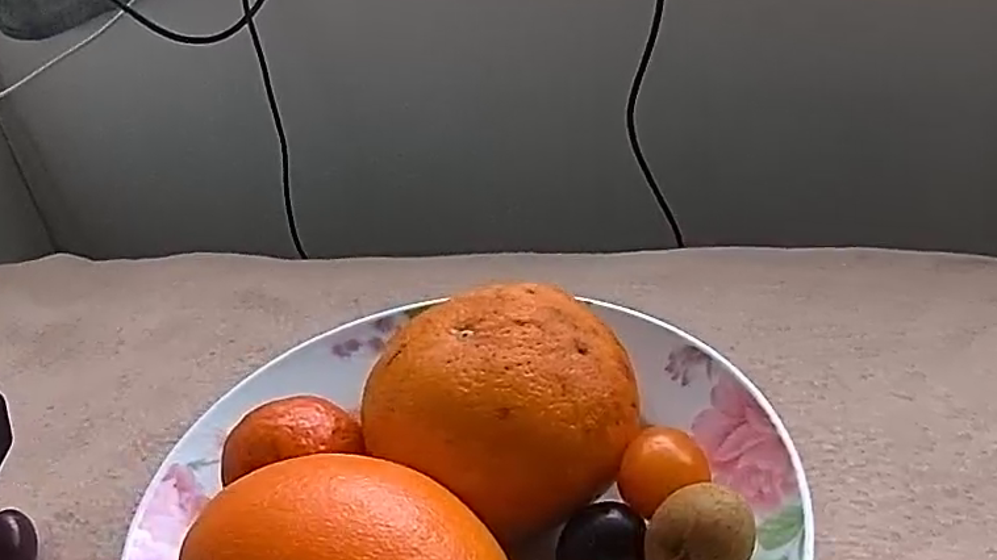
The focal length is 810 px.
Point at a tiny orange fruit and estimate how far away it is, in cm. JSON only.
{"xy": [659, 463], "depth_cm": 18.7}
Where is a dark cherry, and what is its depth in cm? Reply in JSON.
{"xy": [600, 546], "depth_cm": 18.6}
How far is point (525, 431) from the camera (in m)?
0.184
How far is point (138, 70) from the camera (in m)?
0.493
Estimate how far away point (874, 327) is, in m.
0.259
